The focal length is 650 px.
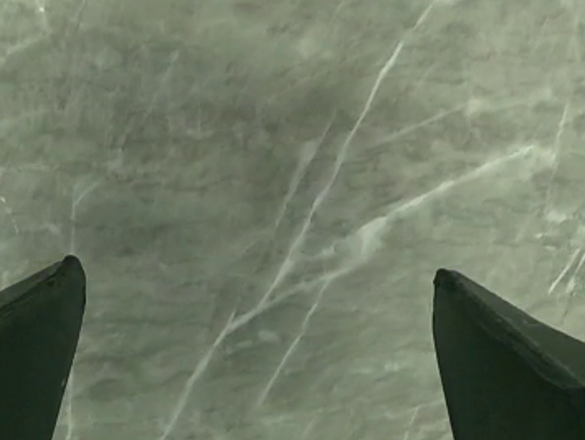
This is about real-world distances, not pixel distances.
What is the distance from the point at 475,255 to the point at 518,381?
7.33 inches

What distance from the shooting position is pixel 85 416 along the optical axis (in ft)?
0.778

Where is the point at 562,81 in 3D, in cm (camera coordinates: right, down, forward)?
(11.3, -5.8, 27.0)

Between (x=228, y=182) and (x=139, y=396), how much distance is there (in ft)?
0.286

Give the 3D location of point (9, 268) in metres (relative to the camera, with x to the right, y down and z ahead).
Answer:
(-0.094, 0.016, 0.214)

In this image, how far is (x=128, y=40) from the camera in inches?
8.14

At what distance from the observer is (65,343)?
13.8cm

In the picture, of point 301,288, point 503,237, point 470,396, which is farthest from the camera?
point 503,237

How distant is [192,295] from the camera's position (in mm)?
239

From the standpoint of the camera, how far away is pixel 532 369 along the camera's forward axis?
91 millimetres

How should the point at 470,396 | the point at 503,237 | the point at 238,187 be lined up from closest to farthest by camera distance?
the point at 470,396 < the point at 238,187 < the point at 503,237

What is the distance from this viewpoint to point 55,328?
131 mm

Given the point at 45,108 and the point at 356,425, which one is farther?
the point at 356,425

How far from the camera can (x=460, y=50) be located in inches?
9.81

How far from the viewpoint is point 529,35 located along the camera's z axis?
258 mm

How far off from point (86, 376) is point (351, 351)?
105mm

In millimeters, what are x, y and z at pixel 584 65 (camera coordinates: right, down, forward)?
(123, -65, 271)

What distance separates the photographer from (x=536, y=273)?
293 mm

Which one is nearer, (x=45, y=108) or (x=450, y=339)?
(x=450, y=339)

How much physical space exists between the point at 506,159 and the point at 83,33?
0.173m

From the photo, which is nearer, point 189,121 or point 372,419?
point 189,121

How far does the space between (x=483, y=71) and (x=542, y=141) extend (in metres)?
0.044

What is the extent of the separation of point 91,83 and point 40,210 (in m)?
0.045
